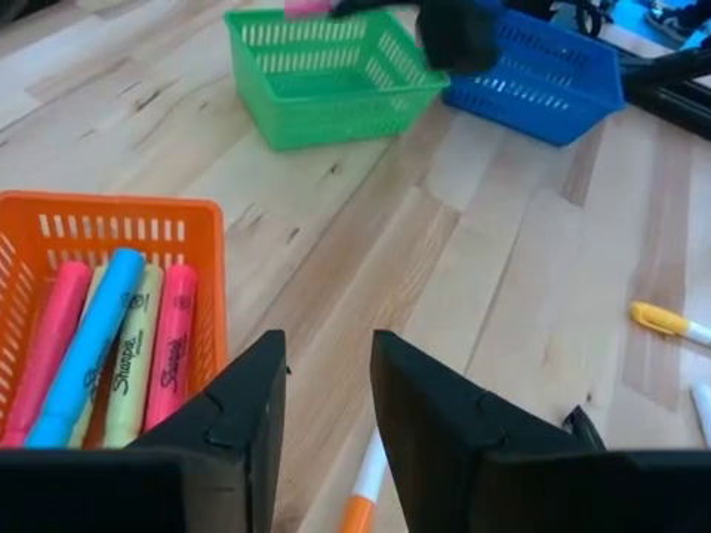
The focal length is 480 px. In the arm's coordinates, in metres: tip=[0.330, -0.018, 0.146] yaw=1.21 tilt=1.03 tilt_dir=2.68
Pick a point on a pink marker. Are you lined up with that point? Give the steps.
Pink marker: at (68, 293)
Where the gripper would land, going straight down: (255, 508)
Gap right in the picture ≈ -0.106 m
Gap up in the picture ≈ 0.094 m
Picture right, in the arm's axes = (cos(yaw), sin(yaw)) = (cos(1.21), sin(1.21)) = (0.353, 0.936)
Picture up, in the arm's axes = (-sin(yaw), cos(yaw)) = (-0.936, 0.353)
Move = gap right × picture right + gap up × picture up = -0.106 × (0.353, 0.936) + 0.094 × (-0.936, 0.353) = (-0.125, -0.066) m
Target = tip + move = (0.330, -0.018) + (-0.125, -0.066) = (0.205, -0.084) m
Distance to move = √((-0.125)² + (-0.066)²) = 0.141 m
Lined up (within 0.02 m)? 0.141 ≥ 0.02, so no
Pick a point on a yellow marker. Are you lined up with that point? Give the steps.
Yellow marker: at (134, 348)
Where the gripper would land, going straight down: (255, 508)
Gap right in the picture ≈ -0.067 m
Gap up in the picture ≈ 0.067 m
Picture right, in the arm's axes = (cos(yaw), sin(yaw)) = (cos(1.21), sin(1.21)) = (0.353, 0.936)
Picture up, in the arm's axes = (-sin(yaw), cos(yaw)) = (-0.936, 0.353)
Move = gap right × picture right + gap up × picture up = -0.067 × (0.353, 0.936) + 0.067 × (-0.936, 0.353) = (-0.086, -0.039) m
Target = tip + move = (0.330, -0.018) + (-0.086, -0.039) = (0.244, -0.057) m
Distance to move = √((-0.086)² + (-0.039)²) = 0.094 m
Lined up (within 0.02 m)? 0.094 ≥ 0.02, so no
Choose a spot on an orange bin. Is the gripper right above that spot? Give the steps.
Orange bin: at (45, 228)
Where the gripper would land, going straight down: (255, 508)
Gap right in the picture ≈ -0.121 m
Gap up in the picture ≈ 0.120 m
Picture right, in the arm's axes = (cos(yaw), sin(yaw)) = (cos(1.21), sin(1.21)) = (0.353, 0.936)
Picture up, in the arm's axes = (-sin(yaw), cos(yaw)) = (-0.936, 0.353)
Move = gap right × picture right + gap up × picture up = -0.121 × (0.353, 0.936) + 0.120 × (-0.936, 0.353) = (-0.155, -0.071) m
Target = tip + move = (0.330, -0.018) + (-0.155, -0.071) = (0.175, -0.089) m
Distance to move = √((-0.155)² + (-0.071)²) = 0.170 m
Lined up (within 0.02 m)? 0.170 ≥ 0.02, so no
